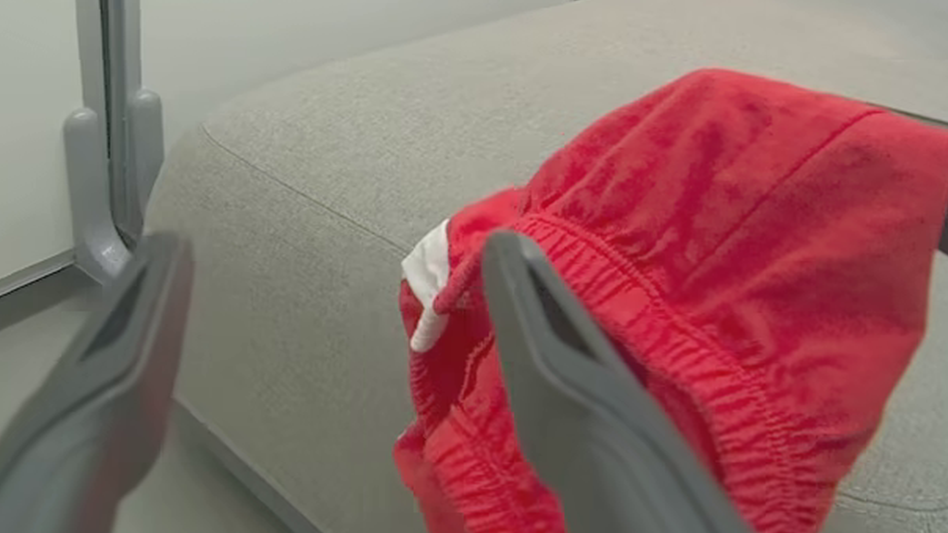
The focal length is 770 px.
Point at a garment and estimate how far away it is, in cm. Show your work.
Location: (730, 217)
Edges: (567, 144), (817, 529)
Size in pixels = √((817 - 567)² + (529 - 144)²) = 459 px
Physical size ≈ 10.4 cm
Depth = focal length · physical size / size in pixels = 770 · 10.4 / 459 = 17.4 cm
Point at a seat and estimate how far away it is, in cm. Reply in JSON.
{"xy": [310, 181], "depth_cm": 48.8}
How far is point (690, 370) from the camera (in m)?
0.165
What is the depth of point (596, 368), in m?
0.077
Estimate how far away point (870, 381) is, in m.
0.156
